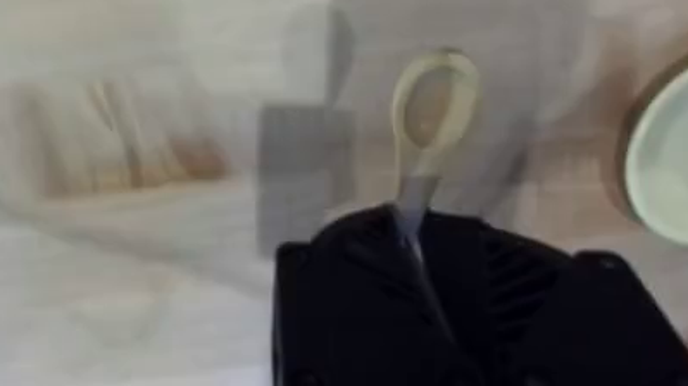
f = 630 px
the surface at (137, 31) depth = 225 mm
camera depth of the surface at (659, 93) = 256 mm
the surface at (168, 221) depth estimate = 256 mm
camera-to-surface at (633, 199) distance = 271 mm
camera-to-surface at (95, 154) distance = 241 mm
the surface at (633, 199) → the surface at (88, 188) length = 221 mm
